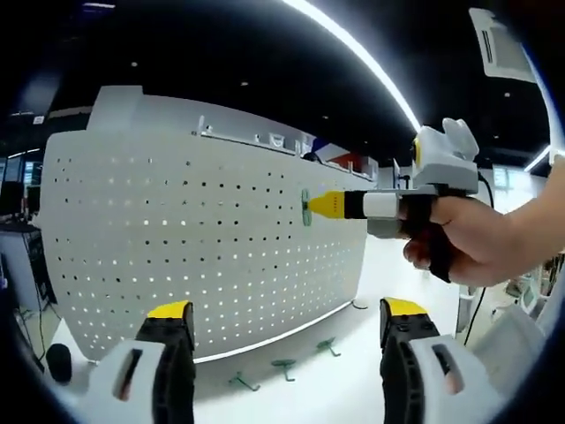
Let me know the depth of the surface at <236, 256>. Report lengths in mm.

The depth is 271mm.

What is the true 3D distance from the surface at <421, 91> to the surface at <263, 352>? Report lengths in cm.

Somewhere around 342.1cm.

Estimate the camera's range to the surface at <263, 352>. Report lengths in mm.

The depth is 296mm.

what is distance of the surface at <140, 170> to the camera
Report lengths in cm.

The camera is 17.5cm from the surface at <140, 170>.

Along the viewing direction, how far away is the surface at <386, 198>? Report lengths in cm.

About 13.7cm.

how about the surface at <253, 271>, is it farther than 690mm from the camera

No.

